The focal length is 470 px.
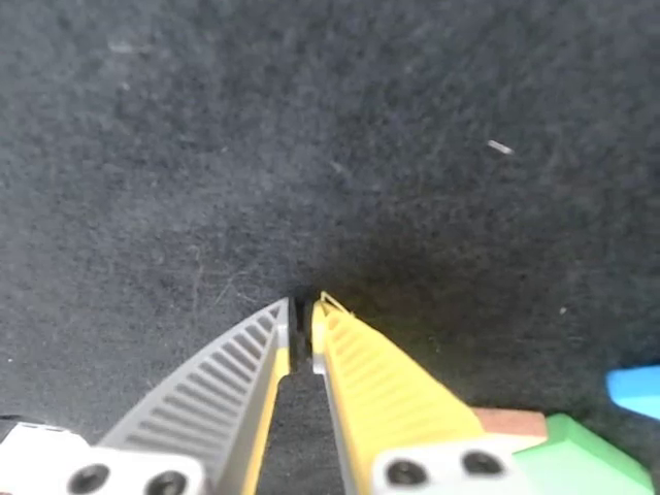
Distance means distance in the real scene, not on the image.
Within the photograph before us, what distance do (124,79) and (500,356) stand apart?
0.306 ft

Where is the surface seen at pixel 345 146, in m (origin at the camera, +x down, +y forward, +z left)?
(-0.016, 0.077, -0.004)

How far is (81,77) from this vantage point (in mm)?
78

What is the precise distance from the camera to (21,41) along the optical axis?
7.5cm

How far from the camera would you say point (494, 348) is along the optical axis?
0.340 ft

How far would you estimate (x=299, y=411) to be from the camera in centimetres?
14.1

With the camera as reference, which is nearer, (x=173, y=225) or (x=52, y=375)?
(x=173, y=225)

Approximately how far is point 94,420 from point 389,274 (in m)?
0.143

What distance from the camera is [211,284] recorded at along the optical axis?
10.8 centimetres

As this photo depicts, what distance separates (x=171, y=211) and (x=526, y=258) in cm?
6.8

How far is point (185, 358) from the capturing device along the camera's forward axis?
0.132 meters

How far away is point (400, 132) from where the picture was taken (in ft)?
0.240

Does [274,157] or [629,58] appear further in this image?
[274,157]

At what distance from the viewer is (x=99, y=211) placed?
0.324 feet

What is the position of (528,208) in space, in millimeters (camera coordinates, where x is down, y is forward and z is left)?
(-5, 78, -35)

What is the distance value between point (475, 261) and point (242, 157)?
1.85 inches

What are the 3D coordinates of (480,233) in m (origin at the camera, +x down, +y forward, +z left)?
(-0.001, 0.083, -0.029)

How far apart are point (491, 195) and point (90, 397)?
152 millimetres

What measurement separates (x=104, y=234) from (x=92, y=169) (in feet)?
0.059

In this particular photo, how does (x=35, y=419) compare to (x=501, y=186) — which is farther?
(x=35, y=419)

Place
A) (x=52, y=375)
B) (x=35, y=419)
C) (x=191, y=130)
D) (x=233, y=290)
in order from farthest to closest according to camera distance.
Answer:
(x=35, y=419) → (x=52, y=375) → (x=233, y=290) → (x=191, y=130)

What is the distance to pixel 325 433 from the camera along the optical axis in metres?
0.147

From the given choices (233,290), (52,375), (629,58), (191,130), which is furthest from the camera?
(52,375)
